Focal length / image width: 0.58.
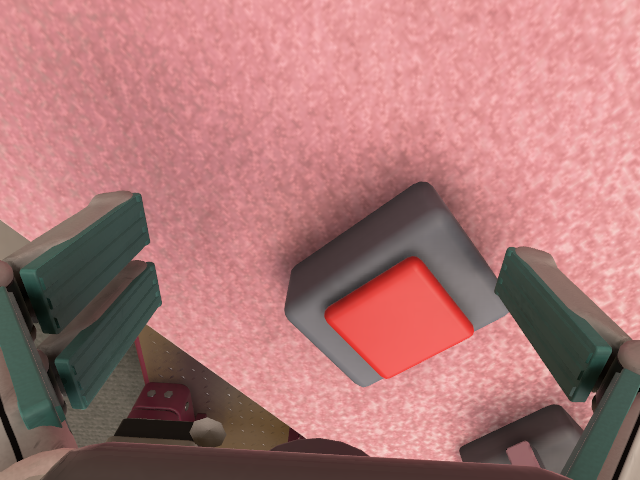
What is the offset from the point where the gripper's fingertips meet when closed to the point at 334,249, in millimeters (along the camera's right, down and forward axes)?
(5, -3, 37)

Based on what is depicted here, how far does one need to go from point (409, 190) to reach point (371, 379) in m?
0.087

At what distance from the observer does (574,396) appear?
9.2 cm

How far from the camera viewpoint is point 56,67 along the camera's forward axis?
14.8cm

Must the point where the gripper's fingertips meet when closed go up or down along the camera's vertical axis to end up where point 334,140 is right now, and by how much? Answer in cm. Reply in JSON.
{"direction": "up", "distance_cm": 4.8}

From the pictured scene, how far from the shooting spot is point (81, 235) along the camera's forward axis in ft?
0.314

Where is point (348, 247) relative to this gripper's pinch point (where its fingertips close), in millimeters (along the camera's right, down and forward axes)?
(10, -4, 29)

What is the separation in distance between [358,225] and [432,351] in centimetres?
6.1

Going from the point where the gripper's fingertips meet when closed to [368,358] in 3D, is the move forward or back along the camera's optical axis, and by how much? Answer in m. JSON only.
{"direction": "forward", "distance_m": 0.024}

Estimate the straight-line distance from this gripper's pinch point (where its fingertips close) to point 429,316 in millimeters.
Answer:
48

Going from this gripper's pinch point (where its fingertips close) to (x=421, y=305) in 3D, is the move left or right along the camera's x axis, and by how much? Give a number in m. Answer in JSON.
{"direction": "right", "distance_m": 0.036}

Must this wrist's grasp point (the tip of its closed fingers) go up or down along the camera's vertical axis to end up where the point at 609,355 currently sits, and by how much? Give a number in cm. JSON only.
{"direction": "down", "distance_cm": 1.9}

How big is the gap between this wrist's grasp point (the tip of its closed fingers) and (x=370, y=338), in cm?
4.2

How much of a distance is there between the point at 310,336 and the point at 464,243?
74 mm

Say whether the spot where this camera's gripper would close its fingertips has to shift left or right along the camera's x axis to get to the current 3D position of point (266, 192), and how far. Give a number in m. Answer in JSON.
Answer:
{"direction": "left", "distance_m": 0.026}

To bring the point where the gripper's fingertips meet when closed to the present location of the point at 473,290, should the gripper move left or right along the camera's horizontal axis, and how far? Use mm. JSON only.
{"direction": "right", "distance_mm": 58}

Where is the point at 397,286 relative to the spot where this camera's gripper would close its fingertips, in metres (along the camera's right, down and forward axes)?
(0.027, 0.010, 0.007)

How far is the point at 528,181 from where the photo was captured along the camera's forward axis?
162 mm

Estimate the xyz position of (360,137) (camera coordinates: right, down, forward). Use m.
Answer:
(0.017, -0.042, 0.156)

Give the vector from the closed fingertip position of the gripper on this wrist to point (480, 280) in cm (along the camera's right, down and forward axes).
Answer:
(6.0, 0.9, 1.4)
